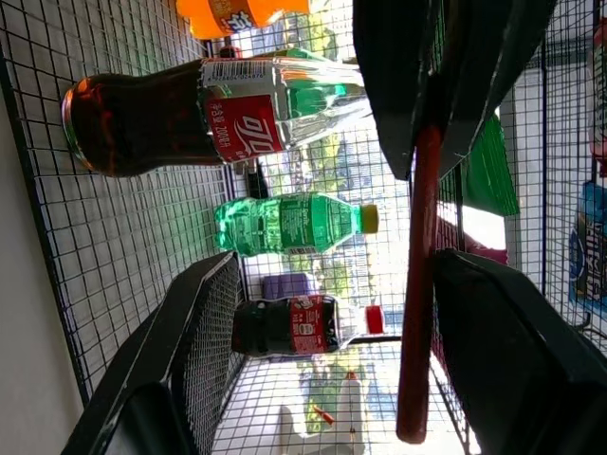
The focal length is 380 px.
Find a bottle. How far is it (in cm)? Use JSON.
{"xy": [302, 223], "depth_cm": 35.2}
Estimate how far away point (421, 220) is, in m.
0.084
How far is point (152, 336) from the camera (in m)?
0.065
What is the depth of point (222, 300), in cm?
8.7
